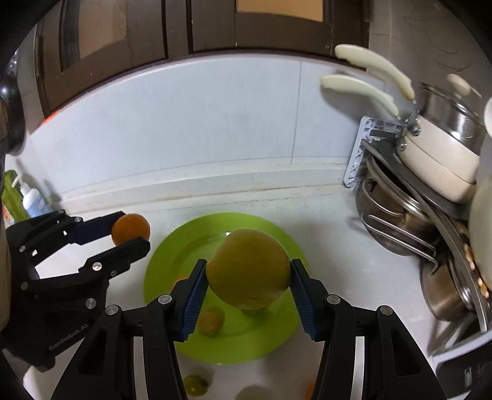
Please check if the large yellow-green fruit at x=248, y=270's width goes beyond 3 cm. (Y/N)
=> Y
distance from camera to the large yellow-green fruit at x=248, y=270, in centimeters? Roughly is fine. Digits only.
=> 9
